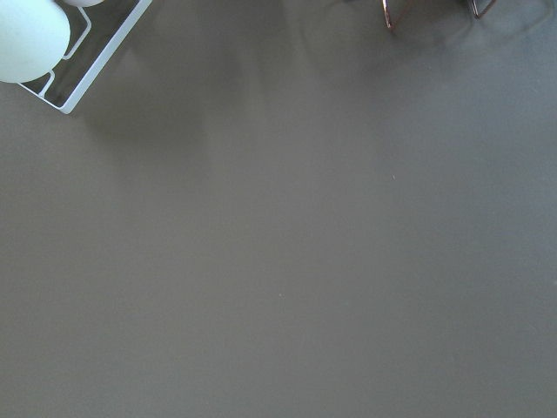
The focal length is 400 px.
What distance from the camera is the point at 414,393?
0.370 metres

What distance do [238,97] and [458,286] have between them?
27.6cm

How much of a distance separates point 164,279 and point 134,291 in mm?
29

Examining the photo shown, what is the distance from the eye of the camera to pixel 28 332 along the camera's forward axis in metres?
0.370

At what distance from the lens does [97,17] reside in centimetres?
39.8

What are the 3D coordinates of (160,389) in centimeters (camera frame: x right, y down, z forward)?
(-10.7, 16.1, 36.6)

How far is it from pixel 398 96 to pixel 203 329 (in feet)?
0.953

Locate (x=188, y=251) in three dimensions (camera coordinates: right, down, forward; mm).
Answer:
(-85, 37, 379)

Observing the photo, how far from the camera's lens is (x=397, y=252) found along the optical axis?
15.02 inches

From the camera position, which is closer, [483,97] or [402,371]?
[402,371]

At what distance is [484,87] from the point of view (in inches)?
15.70

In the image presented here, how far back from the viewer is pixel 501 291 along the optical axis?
38.0 cm

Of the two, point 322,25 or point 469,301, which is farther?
point 322,25

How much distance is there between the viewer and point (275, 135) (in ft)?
1.283

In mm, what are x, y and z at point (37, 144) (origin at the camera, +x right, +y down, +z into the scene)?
(-231, -64, 387)

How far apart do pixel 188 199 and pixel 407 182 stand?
21.0 centimetres

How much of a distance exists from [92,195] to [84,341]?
0.135 metres

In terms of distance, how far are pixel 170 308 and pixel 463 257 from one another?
0.914 feet

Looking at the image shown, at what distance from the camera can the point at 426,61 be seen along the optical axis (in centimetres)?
40.1

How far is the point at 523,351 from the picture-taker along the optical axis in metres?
0.376
